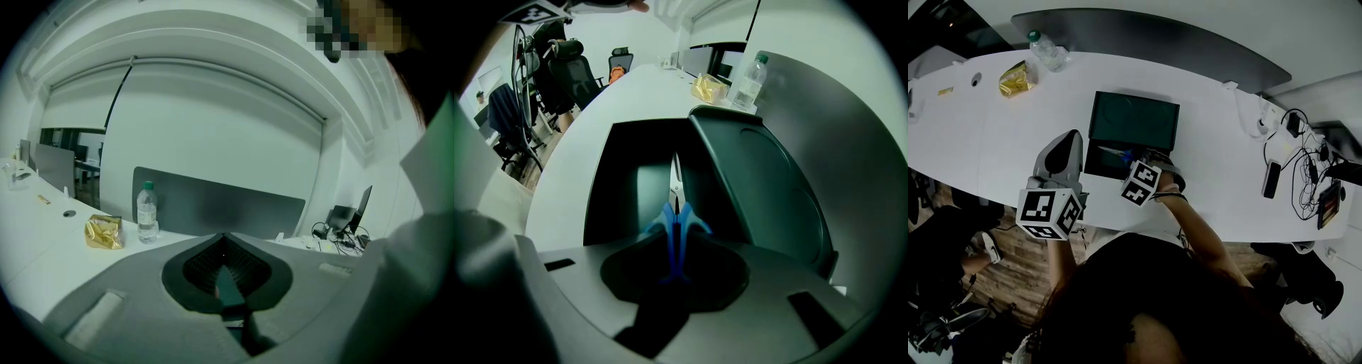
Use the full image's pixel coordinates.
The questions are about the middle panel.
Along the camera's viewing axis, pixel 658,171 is 6.3 in out.
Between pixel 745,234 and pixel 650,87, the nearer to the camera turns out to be pixel 745,234.
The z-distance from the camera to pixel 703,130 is 4.5 in.
